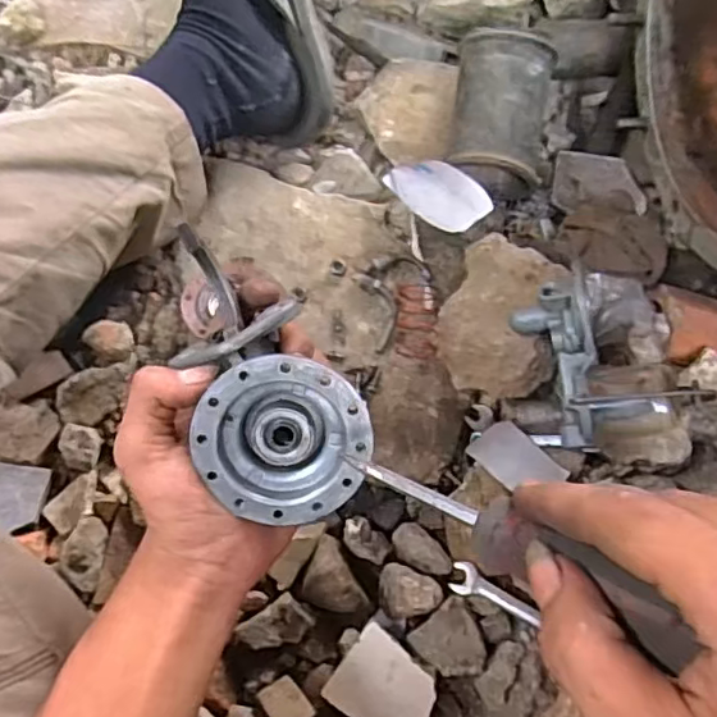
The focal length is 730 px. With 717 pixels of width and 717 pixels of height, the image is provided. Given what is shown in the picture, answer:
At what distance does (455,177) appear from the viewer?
585 mm

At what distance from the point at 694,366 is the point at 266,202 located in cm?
36.1

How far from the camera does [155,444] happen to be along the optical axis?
314 millimetres

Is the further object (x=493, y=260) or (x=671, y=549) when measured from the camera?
(x=493, y=260)

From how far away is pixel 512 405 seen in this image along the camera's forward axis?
57.8cm

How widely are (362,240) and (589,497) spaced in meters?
0.42

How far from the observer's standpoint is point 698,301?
0.56m

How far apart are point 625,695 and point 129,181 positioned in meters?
0.43

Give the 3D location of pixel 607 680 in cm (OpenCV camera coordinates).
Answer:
(6.3, 8.2, 18.6)

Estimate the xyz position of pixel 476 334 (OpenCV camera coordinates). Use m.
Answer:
(0.092, -0.018, 0.568)

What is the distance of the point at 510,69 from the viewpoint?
562 mm

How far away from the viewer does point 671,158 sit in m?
0.53

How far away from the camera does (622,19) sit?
54.9 cm

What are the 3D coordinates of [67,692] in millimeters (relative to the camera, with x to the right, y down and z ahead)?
(-121, 138, 303)

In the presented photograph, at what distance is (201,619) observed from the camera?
32.7 centimetres

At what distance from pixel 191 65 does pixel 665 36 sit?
35.2 cm

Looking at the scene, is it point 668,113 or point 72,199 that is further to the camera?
point 668,113

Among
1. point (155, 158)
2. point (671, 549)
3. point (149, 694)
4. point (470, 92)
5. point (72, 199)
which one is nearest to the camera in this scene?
point (671, 549)

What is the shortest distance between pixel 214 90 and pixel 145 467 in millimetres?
358

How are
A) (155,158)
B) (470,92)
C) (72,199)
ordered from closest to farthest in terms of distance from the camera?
1. (72,199)
2. (155,158)
3. (470,92)

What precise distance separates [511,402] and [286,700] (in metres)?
0.28

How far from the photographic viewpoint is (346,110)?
0.64 meters
